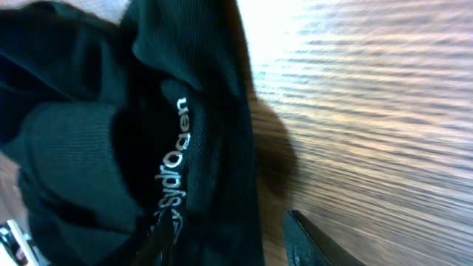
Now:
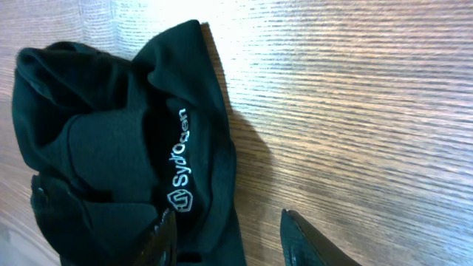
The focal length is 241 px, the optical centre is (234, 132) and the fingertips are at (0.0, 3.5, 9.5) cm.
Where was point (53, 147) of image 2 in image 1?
[13, 147]
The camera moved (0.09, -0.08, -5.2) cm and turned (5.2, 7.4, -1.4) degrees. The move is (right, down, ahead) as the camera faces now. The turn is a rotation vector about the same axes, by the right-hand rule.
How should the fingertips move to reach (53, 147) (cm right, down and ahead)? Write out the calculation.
Same point in image 1: (13, 147)
Lens distortion: small
Corrected for the turn = (13, 147) rotated by (-5.2, -7.4, 1.4) degrees = (-56, 166)
Shift in x = -56 - 53 = -109 px
Pixels from centre = -56 - 234 = -290 px
Depth = (focal length * move right - pixels from centre * move ahead) / shift = (241 * 0.09 - (-290) * (-5.2)) / (-109) = (21.69 - 1508) / (-109) = -1486.31 / (-109) = 13.6 cm
Right of the camera = (x - centre x) * depth / focal length = (53 - 234) * 13.6 / 241 = -10.2 cm
Down from the camera = (y - centre y) * depth / focal length = (147 - 132) * 13.6 / 241 = 0.8 cm
Offset = (right, down, depth) - fingertips = (-10.2, 0.8, 13.6) - (0.0, 3.5, 9.5) = (-10.2, -2.7, 4.1) cm
Would the fingertips close on that exact spot? no
